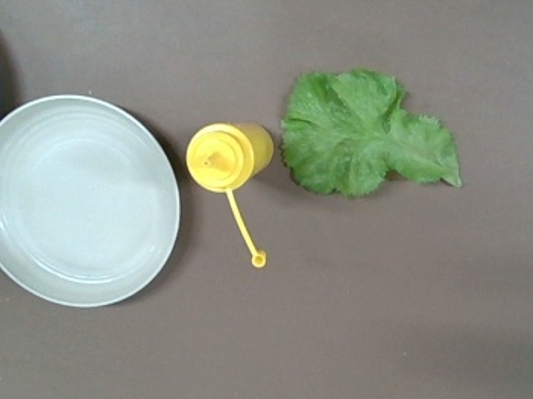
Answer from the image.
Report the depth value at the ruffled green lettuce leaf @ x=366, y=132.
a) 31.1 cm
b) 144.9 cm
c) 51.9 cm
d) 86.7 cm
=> c
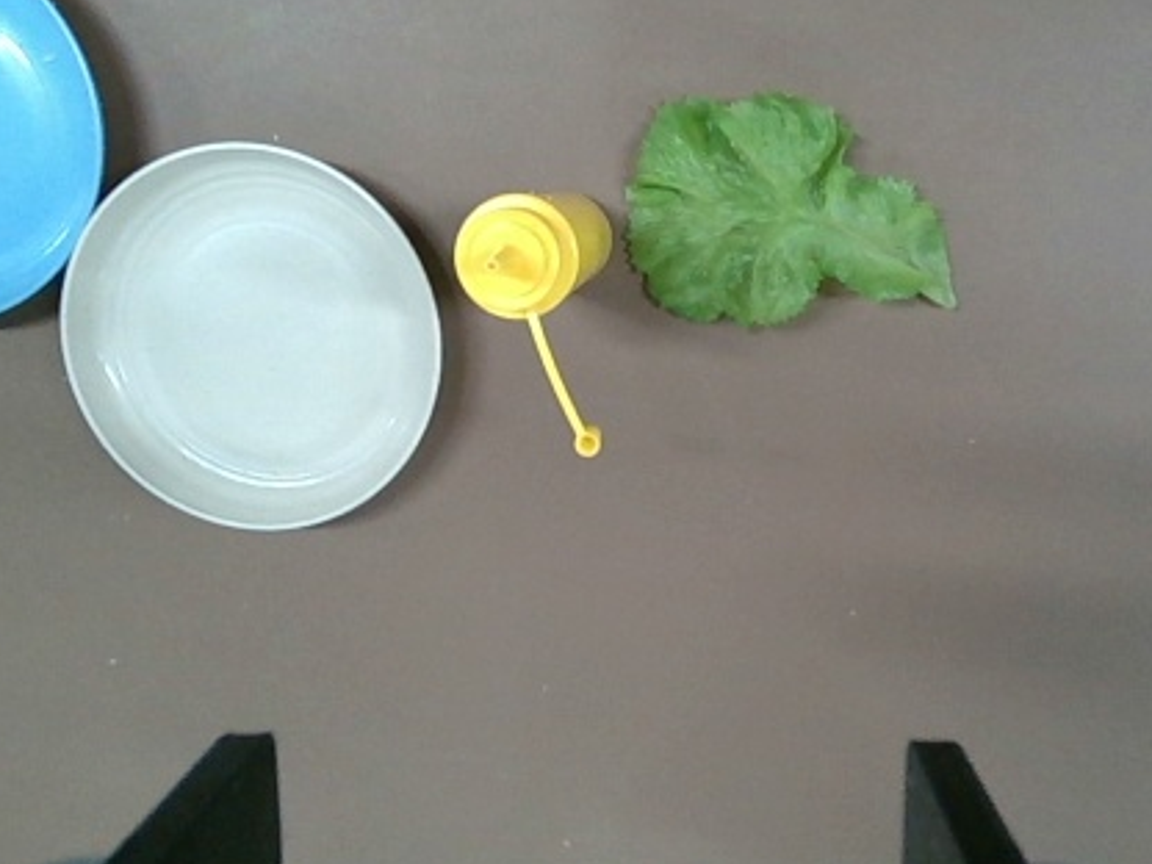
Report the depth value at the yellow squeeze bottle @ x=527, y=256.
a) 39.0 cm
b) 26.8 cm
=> a
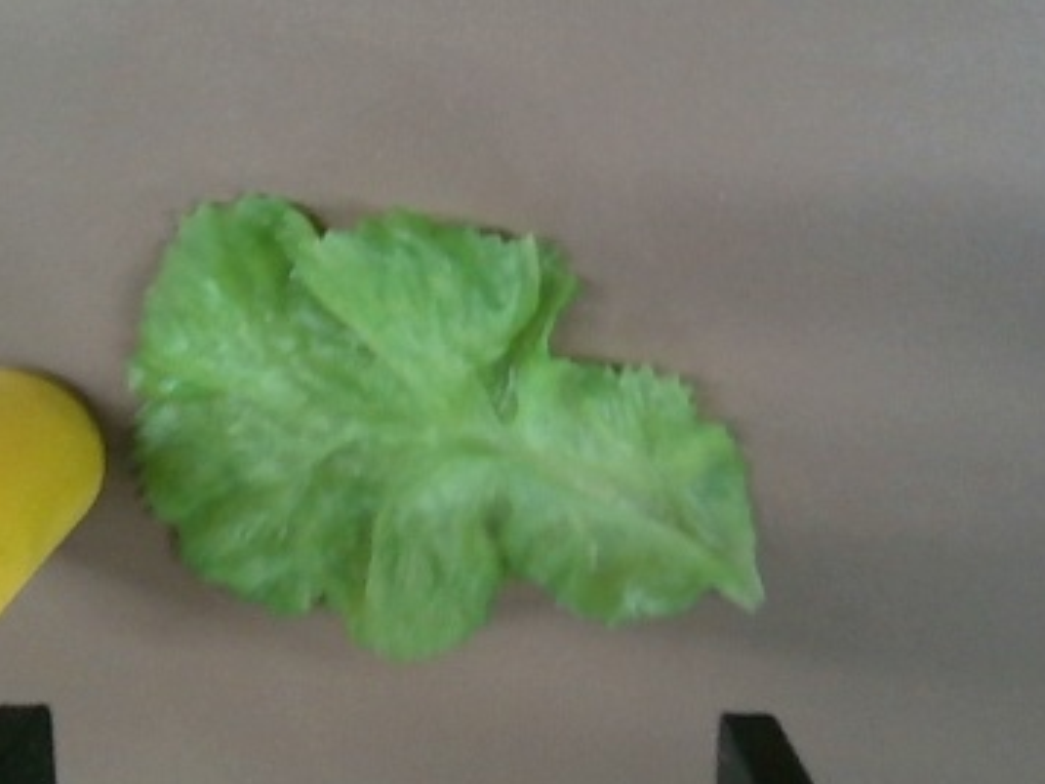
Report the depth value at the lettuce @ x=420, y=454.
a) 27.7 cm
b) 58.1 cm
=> a
